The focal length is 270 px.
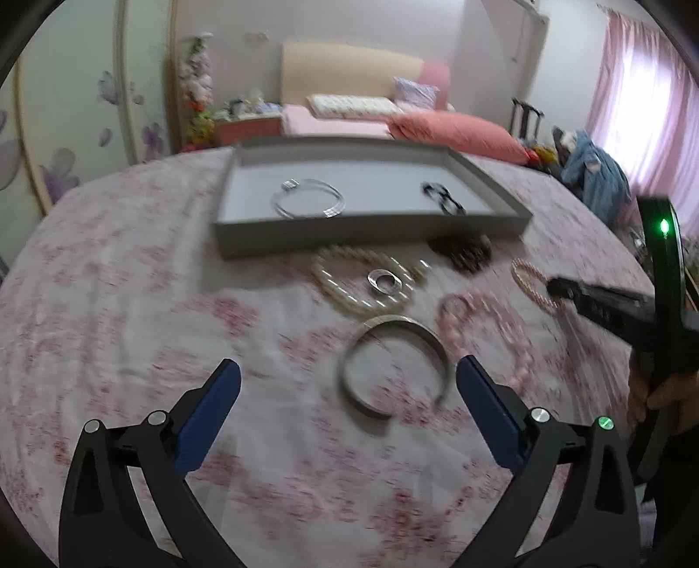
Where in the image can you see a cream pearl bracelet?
(350, 284)

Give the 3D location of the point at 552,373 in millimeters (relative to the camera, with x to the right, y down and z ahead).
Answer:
(155, 68, 152)

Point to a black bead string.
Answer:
(444, 197)

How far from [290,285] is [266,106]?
80.59 inches

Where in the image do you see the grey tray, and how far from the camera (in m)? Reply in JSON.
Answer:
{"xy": [371, 236], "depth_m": 0.214}

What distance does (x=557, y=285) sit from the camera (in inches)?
7.88

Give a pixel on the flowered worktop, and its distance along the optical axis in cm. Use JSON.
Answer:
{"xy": [131, 306], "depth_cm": 15.1}

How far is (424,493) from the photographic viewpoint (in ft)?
0.330

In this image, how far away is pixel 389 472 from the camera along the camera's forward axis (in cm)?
10.9

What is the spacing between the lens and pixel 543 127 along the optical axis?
1942 millimetres

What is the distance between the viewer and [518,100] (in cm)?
209.0

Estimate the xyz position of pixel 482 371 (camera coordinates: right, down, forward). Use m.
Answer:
(0.050, 0.033, 0.089)

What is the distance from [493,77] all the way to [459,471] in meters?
3.231

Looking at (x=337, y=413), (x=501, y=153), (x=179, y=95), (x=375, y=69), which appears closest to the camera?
(x=337, y=413)

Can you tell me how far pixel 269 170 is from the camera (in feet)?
1.007

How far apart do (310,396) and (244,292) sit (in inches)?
3.34

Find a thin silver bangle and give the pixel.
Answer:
(306, 201)

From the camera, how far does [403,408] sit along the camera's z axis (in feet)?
0.438

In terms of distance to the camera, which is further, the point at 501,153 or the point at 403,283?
the point at 501,153

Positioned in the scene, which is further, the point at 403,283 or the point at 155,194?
the point at 155,194

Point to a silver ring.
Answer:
[385, 280]

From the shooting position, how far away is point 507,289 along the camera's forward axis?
209mm

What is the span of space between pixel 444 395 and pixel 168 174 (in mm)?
411
